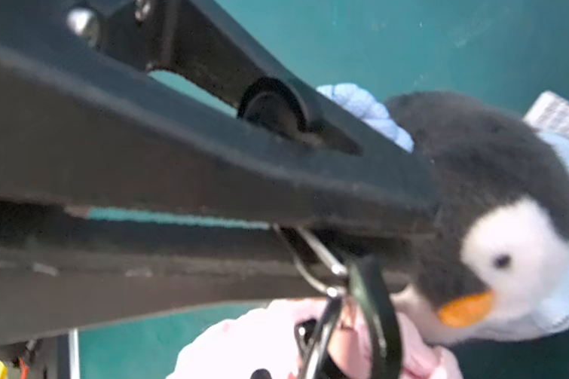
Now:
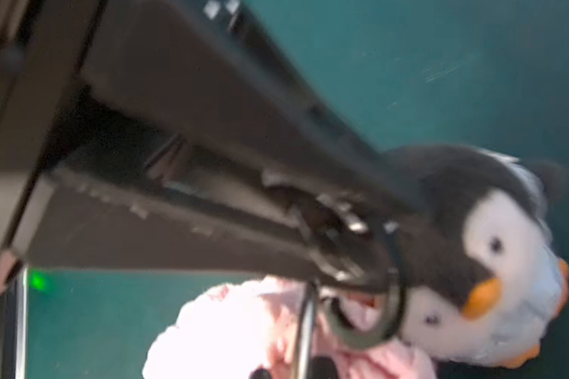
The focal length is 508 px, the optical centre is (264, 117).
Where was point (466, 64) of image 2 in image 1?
[506, 13]
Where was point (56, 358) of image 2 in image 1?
out of view
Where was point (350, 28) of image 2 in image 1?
out of view
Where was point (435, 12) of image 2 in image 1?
out of view
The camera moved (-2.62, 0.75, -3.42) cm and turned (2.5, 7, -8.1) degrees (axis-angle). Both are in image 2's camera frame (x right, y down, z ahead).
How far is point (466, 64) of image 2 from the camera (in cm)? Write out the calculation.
Same point in image 1: (506, 13)
Lens distortion: small, but non-square pixels can throw off triangulation
Depth ≈ 29.9 cm
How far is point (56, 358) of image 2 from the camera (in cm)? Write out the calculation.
Same point in image 1: out of view, so can't triangulate
Depth ≈ 35.8 cm
